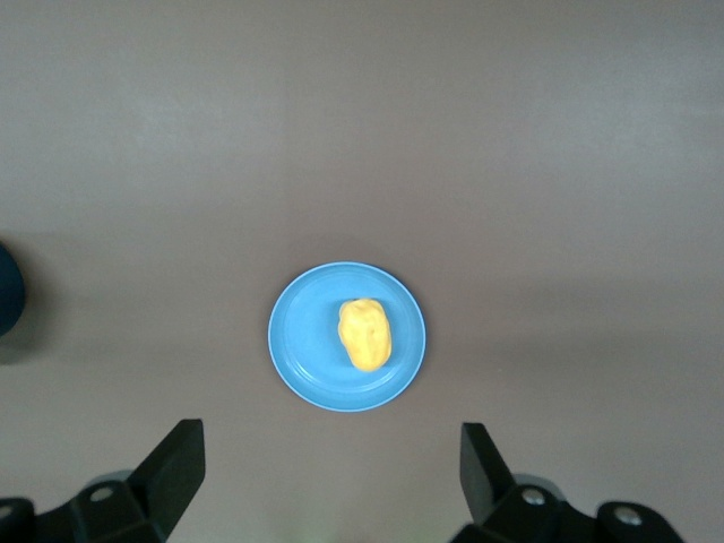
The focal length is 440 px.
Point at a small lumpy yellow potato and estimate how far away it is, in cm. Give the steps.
Pixel: (363, 328)
Opposite edges: (357, 299), (372, 370)
Size in the image = √((372 − 357)² + (370 − 299)²) = 73 px
True size ≈ 8.6 cm
Distance = focal length × true size ÷ size in the image = 440 × 8.6 ÷ 73 = 51.8 cm
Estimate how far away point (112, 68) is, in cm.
51.7
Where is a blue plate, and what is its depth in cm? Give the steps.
Pixel: (308, 351)
Opposite edges: (268, 337), (424, 337)
Size in the image = 424 − 268 = 156 px
True size ≈ 19.8 cm
Distance = focal length × true size ÷ size in the image = 440 × 19.8 ÷ 156 = 55.8 cm
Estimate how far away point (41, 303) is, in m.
0.577
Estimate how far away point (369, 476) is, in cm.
60.9
